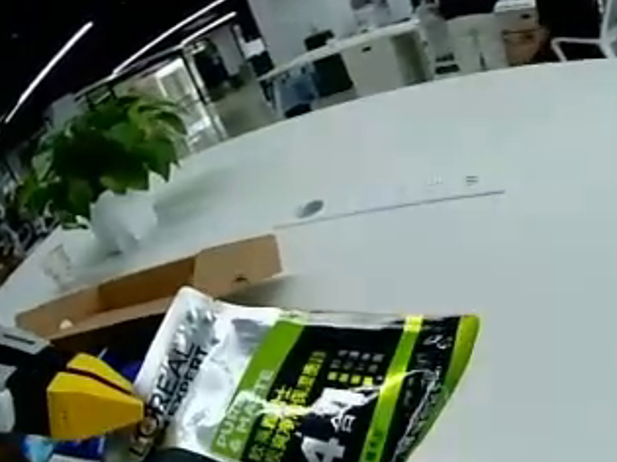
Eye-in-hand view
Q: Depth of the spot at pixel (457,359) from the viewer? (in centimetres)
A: 12.8
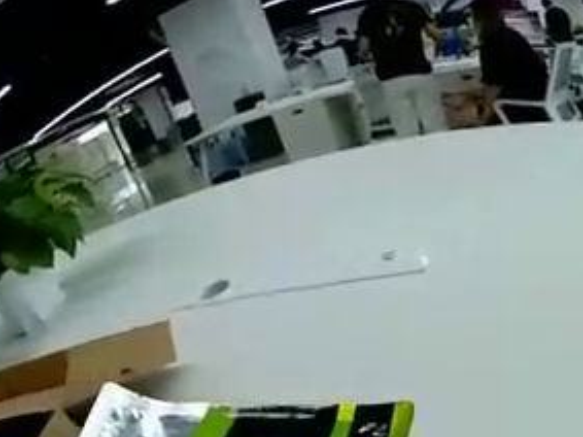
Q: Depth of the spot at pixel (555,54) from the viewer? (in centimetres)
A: 191.7
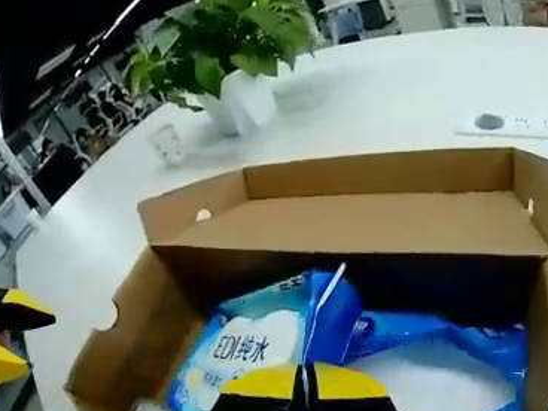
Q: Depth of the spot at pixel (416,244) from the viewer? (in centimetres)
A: 15.5
